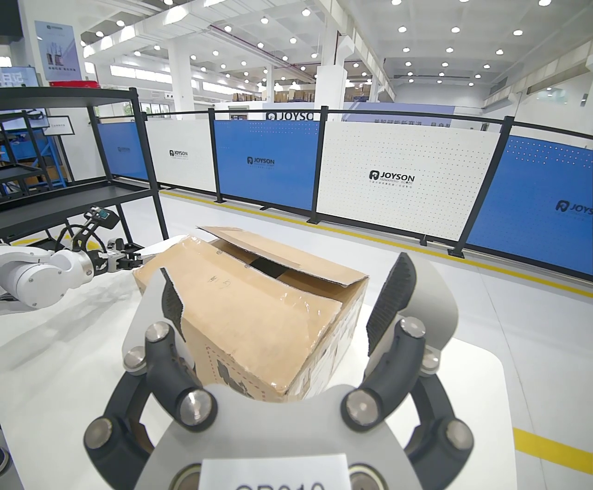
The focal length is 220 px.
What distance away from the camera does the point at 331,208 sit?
8.419ft

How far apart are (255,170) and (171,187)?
1.71m

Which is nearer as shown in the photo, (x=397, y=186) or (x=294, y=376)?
(x=294, y=376)

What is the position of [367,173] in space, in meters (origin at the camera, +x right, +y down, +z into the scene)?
(0.805, -0.707, 2.254)

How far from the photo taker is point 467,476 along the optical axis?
25.4 cm

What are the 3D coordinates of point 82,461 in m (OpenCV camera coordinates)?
(-0.262, 0.278, 0.258)

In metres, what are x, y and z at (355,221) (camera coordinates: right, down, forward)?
(0.748, -0.237, 2.522)

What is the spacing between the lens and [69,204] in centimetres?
66.7

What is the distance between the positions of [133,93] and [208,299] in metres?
0.82

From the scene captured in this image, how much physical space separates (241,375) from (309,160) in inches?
96.06

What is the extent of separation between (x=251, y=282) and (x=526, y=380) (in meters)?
1.56

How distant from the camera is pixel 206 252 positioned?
36.3 centimetres

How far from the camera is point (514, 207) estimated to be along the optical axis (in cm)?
177.9

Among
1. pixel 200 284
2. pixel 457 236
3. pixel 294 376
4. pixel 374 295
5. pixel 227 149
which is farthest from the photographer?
pixel 227 149

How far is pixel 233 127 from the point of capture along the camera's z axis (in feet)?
8.80

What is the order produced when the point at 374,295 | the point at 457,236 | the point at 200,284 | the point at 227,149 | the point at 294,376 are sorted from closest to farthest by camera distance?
the point at 294,376
the point at 200,284
the point at 374,295
the point at 457,236
the point at 227,149

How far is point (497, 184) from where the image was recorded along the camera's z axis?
1.79 metres

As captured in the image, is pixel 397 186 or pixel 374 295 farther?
pixel 397 186

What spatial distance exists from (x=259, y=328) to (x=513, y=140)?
2.47 metres

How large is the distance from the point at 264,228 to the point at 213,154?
1369mm

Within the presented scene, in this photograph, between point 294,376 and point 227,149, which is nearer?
point 294,376

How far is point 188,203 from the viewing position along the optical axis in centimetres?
303.0

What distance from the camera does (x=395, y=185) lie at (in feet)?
7.16
